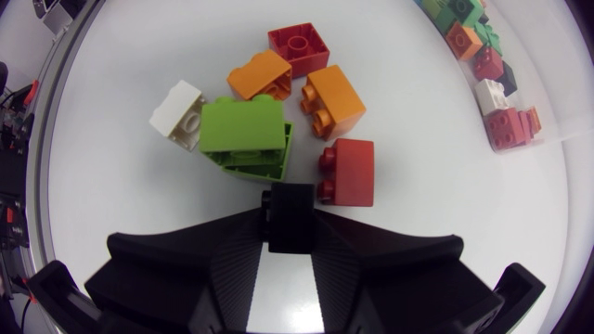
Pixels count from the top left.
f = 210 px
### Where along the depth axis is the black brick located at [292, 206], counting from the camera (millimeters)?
91

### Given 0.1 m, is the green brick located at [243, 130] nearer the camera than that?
Yes

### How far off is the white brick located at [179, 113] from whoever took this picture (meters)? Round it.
0.10

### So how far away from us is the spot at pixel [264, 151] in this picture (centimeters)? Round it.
9

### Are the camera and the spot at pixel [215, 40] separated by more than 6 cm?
Yes

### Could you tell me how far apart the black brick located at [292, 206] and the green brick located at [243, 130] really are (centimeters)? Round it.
4

